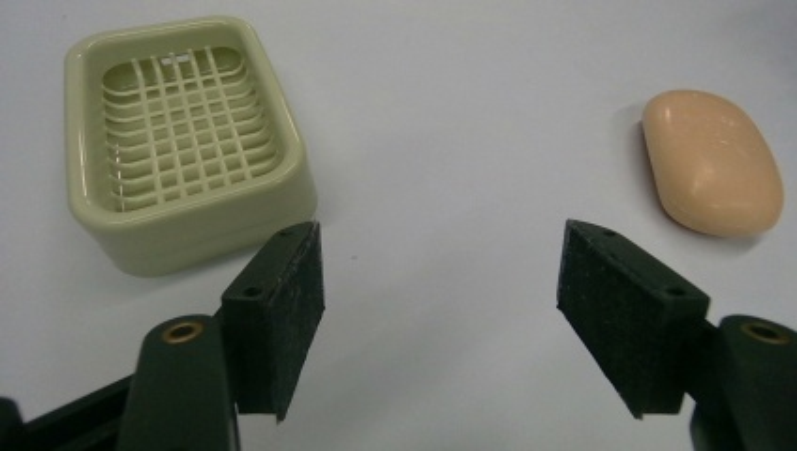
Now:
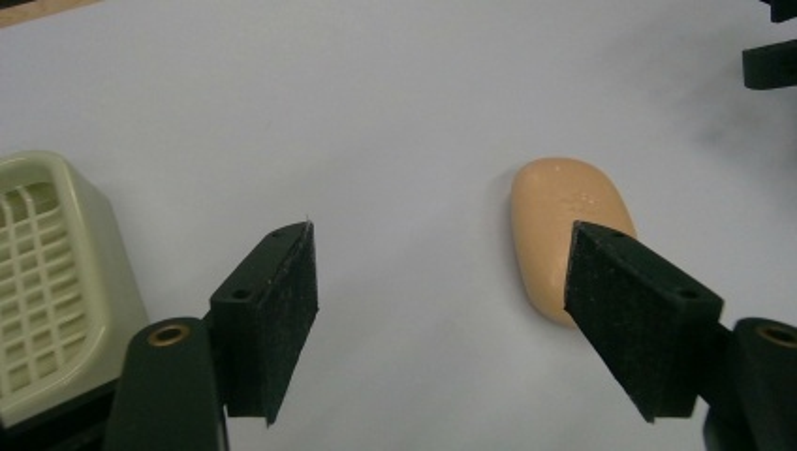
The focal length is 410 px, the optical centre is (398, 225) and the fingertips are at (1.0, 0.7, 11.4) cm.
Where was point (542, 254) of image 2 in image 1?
[677, 171]
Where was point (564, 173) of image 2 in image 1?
[696, 108]
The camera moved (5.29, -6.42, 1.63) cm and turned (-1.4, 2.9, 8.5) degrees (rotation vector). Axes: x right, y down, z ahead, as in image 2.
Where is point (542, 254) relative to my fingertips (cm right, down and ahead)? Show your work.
Match in image 1: (677, 171)
Lens distortion: small
Without the rotation = (677, 171) rotated by (1.4, -2.9, -8.5) degrees = (638, 125)
Disparity in y = 125 - 254 = -129 px
Pixels from centre = 125 - 225 = -100 px
Depth = (focal length × move down - pixels from centre × move ahead) / disparity = (410 × (-6.42) - (-100) × 1.63) / (-129) = (-2632.2 - (-163)) / (-129) = -2469.2 / (-129) = 19.1 cm
Right of the camera = (x - centre x) × depth / focal length = (542 - 398) × 19.1 / 410 = 6.7 cm
Down from the camera = (y - centre y) × depth / focal length = (254 - 225) × 19.1 / 410 = 1.4 cm
From the fingertips = (right, down, depth) - fingertips = (6.7, 1.4, 19.1) - (1.0, 0.7, 11.4) = (5.7, 0.7, 7.7) cm
Is that point where the fingertips would close? no
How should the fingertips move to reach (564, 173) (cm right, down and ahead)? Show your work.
Match in image 1: (696, 108)
Lens distortion: small
Without the rotation = (696, 108) rotated by (1.4, -2.9, -8.5) degrees = (647, 61)
Disparity in y = 61 - 173 = -112 px
Pixels from centre = 61 - 225 = -164 px
Depth = (focal length × move down - pixels from centre × move ahead) / disparity = (410 × (-6.42) - (-164) × 1.63) / (-112) = (-2632.2 - (-267.32)) / (-112) = -2364.88 / (-112) = 21.1 cm
Right of the camera = (x - centre x) × depth / focal length = (564 - 398) × 21.1 / 410 = 8.5 cm
Down from the camera = (y - centre y) × depth / focal length = (173 - 225) × 21.1 / 410 = -2.7 cm
From the fingertips = (right, down, depth) - fingertips = (8.5, -2.7, 21.1) - (1.0, 0.7, 11.4) = (7.5, -3.4, 9.7) cm
Is that point where the fingertips would close? no
